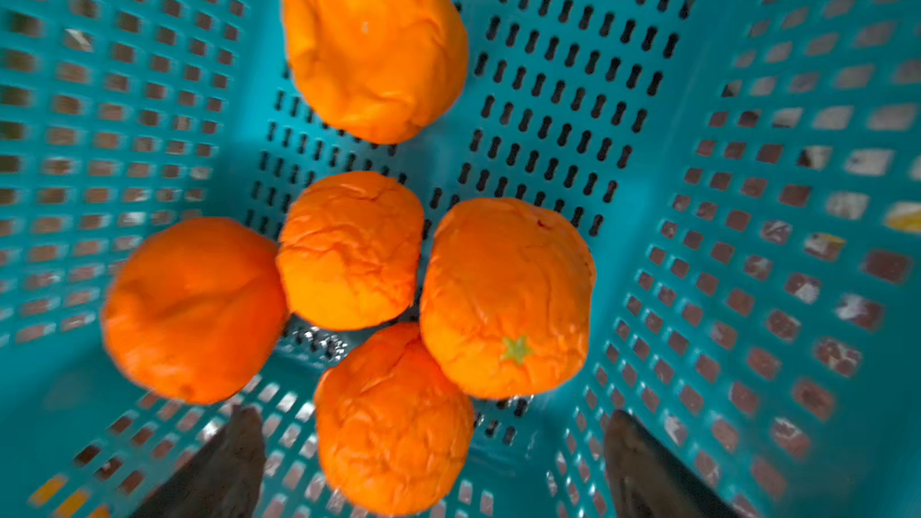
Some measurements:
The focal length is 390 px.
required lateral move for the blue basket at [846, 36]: right
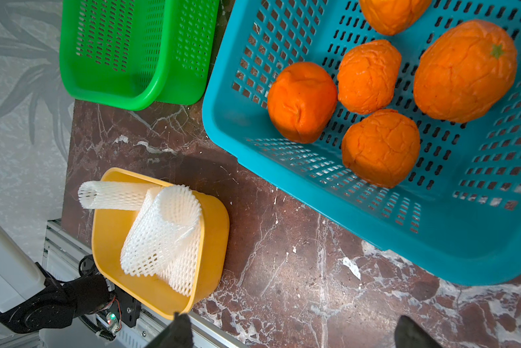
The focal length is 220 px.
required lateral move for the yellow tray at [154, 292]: left
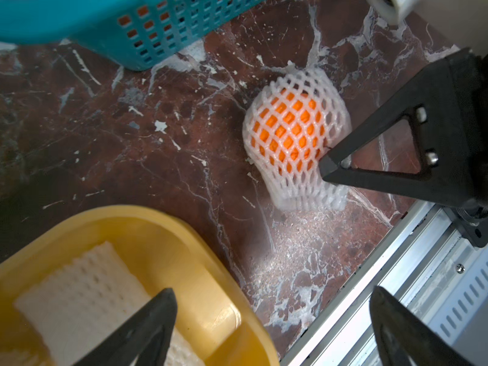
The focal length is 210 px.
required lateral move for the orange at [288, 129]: right
